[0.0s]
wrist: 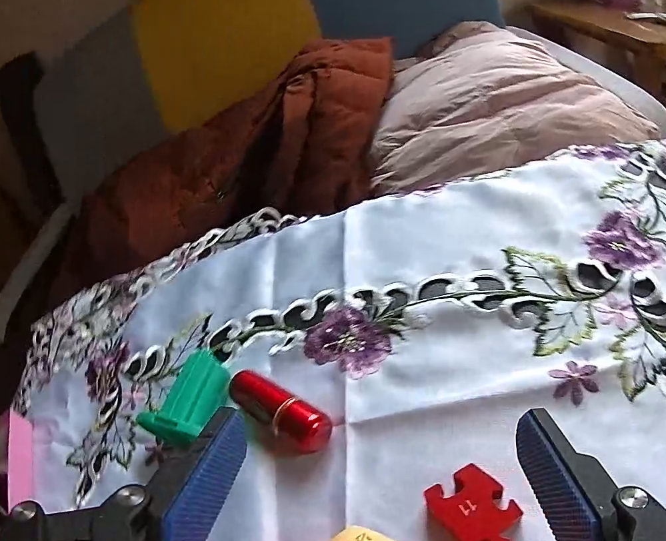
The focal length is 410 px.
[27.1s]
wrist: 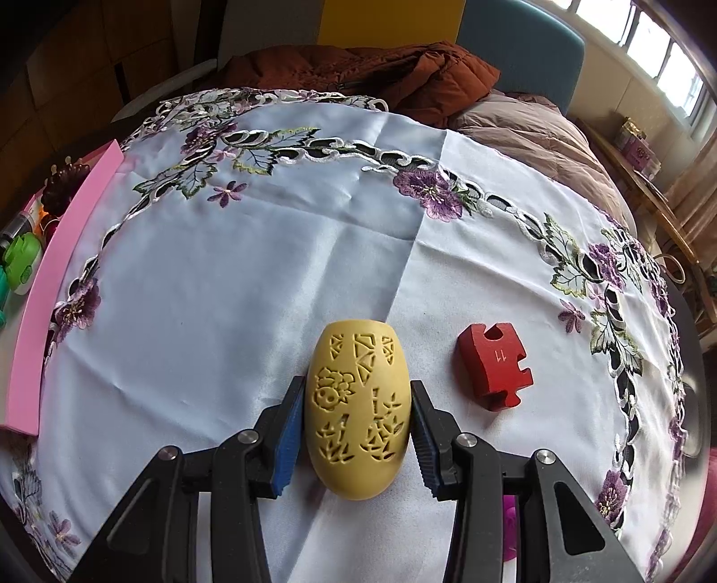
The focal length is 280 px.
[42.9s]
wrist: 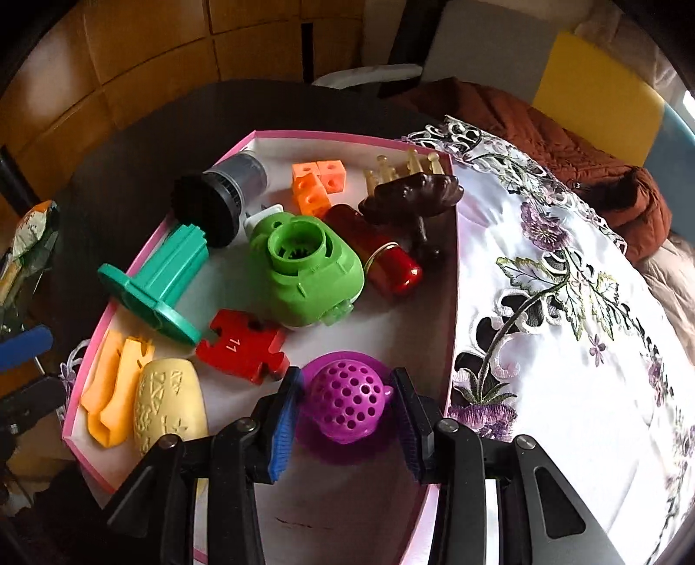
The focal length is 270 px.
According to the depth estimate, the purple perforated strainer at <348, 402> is 8.5 centimeters from the camera.
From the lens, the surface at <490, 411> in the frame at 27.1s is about 12.4 centimeters away.
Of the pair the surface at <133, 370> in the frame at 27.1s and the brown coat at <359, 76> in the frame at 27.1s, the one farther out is the brown coat at <359, 76> in the frame at 27.1s.
